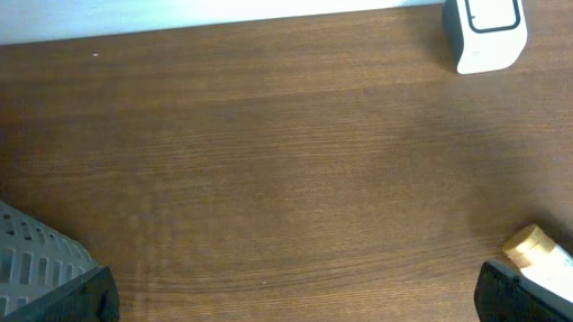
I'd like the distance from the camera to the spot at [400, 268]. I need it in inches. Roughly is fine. 18
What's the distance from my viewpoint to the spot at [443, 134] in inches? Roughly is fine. 20
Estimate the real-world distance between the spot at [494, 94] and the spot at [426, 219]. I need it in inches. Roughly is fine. 9
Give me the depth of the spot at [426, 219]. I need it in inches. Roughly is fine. 18
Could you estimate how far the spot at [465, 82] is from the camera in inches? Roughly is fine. 21
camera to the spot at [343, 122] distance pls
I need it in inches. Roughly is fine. 21
